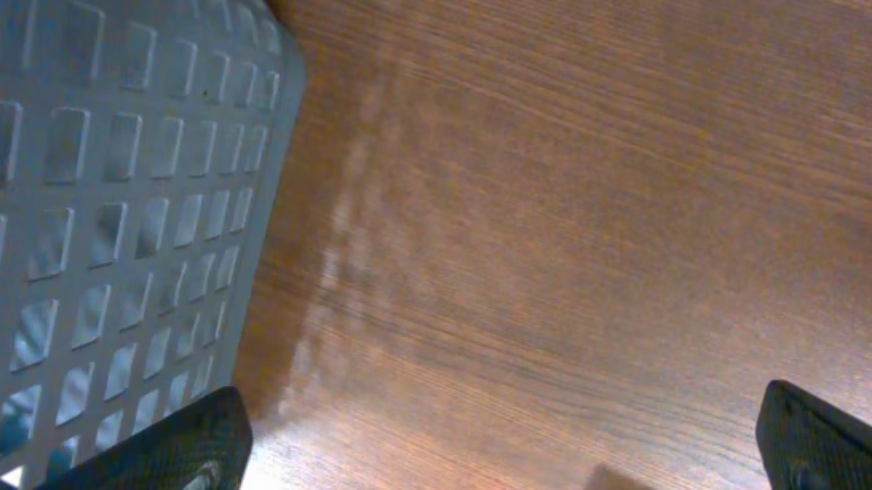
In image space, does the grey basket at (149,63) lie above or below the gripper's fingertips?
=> Above.
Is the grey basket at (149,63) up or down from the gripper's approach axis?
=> Up.
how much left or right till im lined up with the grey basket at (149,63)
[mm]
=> 140 millimeters to the left.
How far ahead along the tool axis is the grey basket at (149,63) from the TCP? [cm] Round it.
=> About 14 centimeters.
